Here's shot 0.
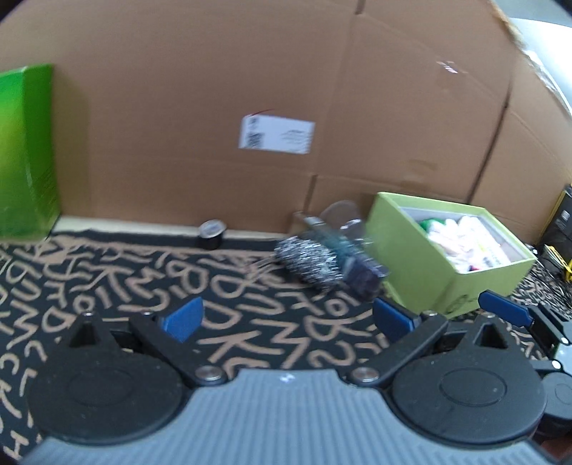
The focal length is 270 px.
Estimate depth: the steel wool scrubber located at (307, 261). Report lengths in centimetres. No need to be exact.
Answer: 28 centimeters
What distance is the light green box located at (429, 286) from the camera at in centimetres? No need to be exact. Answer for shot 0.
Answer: 25 centimeters
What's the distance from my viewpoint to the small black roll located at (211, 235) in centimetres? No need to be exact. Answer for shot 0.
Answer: 31 centimeters
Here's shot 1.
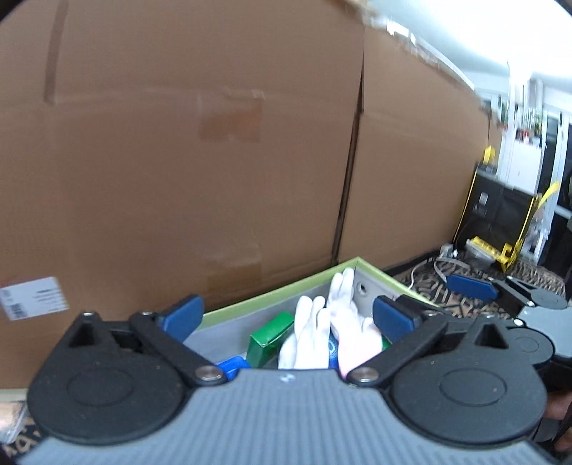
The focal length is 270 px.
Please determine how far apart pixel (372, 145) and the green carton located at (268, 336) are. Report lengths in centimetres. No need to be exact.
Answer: 29 centimeters
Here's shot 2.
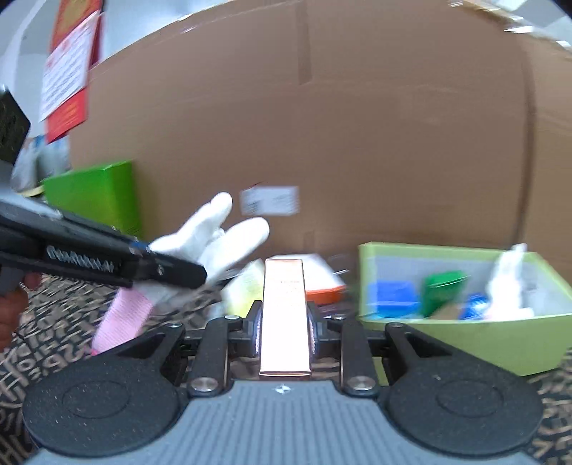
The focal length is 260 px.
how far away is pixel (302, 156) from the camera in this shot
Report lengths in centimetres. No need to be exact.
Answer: 36 centimeters
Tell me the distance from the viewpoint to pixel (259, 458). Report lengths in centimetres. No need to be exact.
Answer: 3 centimeters
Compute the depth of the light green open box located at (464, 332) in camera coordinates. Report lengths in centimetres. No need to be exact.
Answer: 18 centimeters
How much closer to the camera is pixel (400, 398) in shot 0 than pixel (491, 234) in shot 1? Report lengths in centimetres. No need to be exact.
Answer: 53 centimeters
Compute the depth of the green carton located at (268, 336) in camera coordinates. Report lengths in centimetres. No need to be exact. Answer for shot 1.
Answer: 28 centimeters
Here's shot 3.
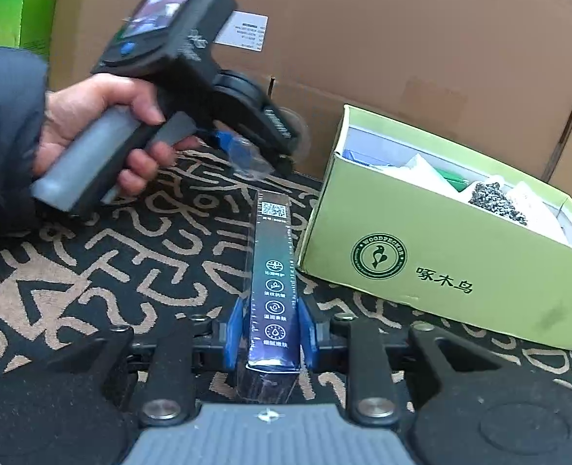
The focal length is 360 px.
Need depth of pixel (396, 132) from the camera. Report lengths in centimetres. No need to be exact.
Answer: 33 centimeters
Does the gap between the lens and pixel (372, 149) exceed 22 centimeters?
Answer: Yes
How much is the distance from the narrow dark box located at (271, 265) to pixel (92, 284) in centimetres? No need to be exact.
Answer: 11 centimeters
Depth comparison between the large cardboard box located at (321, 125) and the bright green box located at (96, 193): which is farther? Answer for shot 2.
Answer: The bright green box
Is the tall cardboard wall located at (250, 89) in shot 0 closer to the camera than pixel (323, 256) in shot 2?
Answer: Yes
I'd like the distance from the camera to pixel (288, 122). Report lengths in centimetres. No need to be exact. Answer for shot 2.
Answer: 35 centimeters
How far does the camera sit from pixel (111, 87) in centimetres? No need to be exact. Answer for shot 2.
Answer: 42 centimeters
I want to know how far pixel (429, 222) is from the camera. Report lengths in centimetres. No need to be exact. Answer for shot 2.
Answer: 34 centimeters
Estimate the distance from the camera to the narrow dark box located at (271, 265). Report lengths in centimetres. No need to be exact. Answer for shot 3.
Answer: 15 centimeters
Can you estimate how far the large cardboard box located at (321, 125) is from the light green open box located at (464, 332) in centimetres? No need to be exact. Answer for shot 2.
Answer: 30 centimeters
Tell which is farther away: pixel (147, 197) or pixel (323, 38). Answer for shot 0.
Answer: Pixel (147, 197)
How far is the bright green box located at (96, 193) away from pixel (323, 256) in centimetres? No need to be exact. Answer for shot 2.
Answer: 44 centimeters
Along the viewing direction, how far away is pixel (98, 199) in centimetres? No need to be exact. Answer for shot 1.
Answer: 19 centimeters
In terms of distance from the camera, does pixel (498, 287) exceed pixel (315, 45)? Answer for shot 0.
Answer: Yes
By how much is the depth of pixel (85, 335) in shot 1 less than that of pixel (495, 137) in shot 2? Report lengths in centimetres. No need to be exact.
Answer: 19 centimeters
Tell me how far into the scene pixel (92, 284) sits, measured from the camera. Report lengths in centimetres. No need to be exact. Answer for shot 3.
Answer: 18 centimeters
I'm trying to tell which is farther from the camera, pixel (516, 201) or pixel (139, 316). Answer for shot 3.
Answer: Pixel (516, 201)
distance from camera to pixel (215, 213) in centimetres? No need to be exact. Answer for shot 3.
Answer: 28 centimeters
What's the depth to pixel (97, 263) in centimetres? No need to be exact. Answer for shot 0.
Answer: 23 centimeters
